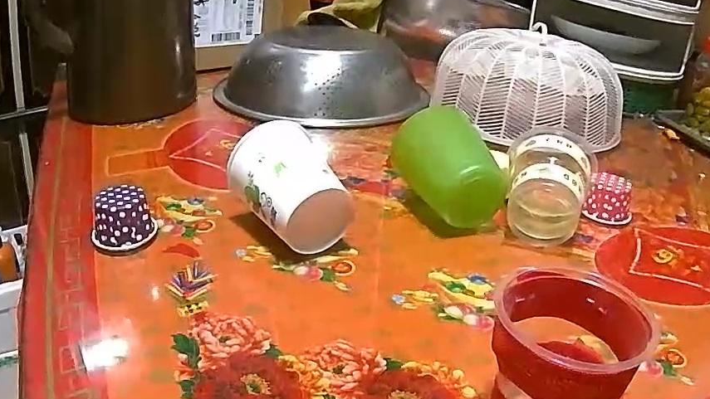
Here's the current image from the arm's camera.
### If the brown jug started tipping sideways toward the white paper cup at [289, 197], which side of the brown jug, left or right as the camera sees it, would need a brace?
right

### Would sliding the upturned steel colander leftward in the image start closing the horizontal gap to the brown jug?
yes

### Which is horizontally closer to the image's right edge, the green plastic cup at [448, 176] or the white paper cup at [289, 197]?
the green plastic cup

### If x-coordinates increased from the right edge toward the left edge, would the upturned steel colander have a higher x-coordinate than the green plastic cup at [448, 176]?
yes

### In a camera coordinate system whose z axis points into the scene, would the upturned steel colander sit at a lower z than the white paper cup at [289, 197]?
no

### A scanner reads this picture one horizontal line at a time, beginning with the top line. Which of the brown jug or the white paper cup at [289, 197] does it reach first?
the brown jug

